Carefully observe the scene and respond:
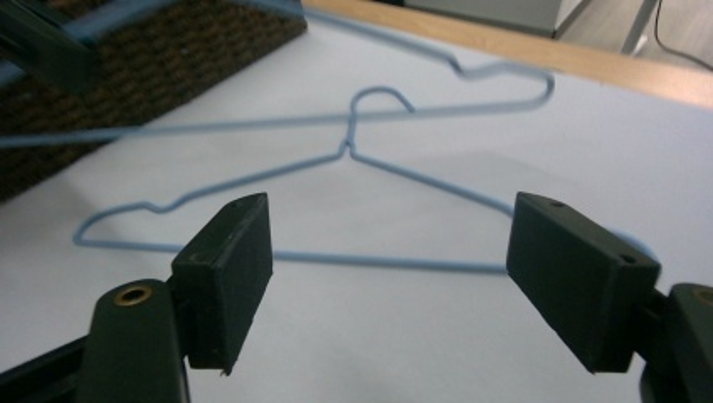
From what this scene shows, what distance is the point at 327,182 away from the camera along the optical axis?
0.942ft

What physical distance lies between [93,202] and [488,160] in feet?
1.06

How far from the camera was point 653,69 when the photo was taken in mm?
365

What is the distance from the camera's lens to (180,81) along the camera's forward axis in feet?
1.22

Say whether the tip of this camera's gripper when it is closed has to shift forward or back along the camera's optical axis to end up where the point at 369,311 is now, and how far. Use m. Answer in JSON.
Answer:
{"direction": "forward", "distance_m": 0.102}

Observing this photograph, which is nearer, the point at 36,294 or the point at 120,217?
the point at 36,294

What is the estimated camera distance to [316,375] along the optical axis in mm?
194

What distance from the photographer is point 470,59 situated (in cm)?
38.0

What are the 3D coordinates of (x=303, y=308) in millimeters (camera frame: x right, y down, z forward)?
(-32, 65, 220)

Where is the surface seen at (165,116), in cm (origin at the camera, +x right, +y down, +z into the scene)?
(-19.6, -8.7, 37.4)

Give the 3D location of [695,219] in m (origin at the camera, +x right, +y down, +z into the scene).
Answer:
(0.213, 0.011, 0.228)

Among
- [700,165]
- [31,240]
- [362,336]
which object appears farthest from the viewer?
[31,240]

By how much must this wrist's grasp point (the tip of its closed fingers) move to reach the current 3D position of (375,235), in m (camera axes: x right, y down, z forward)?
(0.005, 0.017, 0.136)

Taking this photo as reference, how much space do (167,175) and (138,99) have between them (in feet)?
0.32

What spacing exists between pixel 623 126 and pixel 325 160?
0.24 meters

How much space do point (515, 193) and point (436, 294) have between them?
99 millimetres

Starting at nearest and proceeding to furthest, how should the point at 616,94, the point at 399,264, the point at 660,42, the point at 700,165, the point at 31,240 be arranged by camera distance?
1. the point at 399,264
2. the point at 700,165
3. the point at 31,240
4. the point at 616,94
5. the point at 660,42

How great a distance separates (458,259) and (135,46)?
0.34m

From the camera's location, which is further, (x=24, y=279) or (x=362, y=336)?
(x=24, y=279)

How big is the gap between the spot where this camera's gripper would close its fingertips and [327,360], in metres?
0.12

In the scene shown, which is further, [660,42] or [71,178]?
[660,42]

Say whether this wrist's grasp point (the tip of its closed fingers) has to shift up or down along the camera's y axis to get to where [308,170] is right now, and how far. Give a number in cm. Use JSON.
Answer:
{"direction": "up", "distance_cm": 3.1}

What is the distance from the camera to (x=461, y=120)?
1.043ft

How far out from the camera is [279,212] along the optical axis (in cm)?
27.3

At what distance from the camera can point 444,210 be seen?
0.839 ft

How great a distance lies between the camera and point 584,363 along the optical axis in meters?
0.08

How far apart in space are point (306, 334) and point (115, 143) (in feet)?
0.93
